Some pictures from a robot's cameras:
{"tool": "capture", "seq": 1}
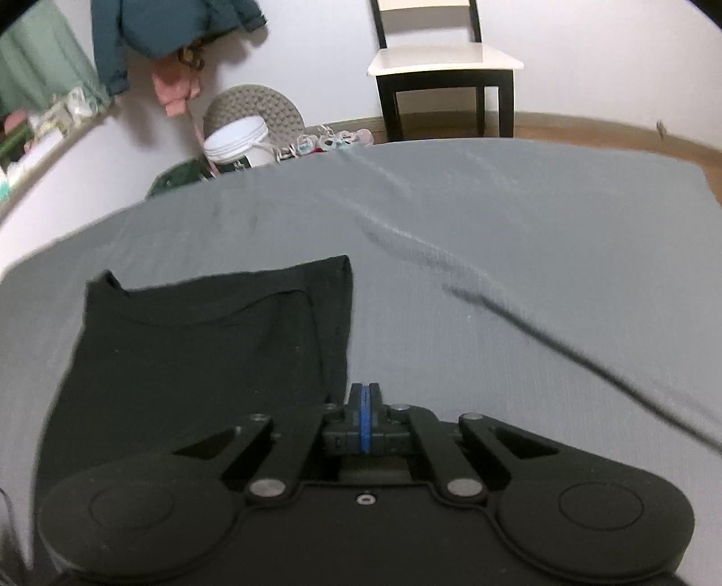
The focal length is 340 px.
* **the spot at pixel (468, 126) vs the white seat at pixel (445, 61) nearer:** white seat at pixel (445, 61)
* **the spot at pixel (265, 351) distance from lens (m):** 0.148
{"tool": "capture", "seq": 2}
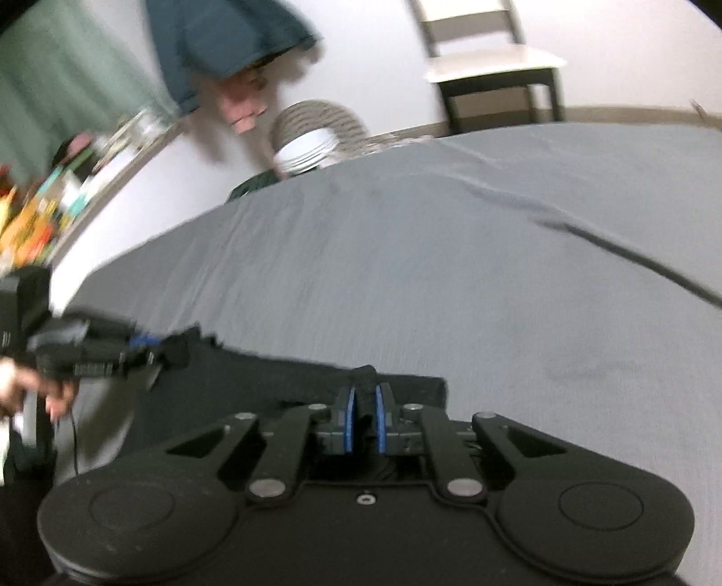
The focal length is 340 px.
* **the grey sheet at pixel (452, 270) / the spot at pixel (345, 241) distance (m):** 0.117
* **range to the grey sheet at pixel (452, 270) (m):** 0.240
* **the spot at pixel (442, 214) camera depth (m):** 0.280
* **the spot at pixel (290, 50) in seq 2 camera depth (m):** 1.095
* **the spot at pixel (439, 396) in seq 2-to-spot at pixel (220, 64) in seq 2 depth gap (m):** 0.656
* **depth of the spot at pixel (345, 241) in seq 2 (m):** 0.314
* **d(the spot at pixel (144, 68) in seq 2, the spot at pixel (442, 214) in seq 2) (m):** 1.432
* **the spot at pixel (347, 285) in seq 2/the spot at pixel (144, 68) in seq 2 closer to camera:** spot at pixel (347, 285) in seq 2
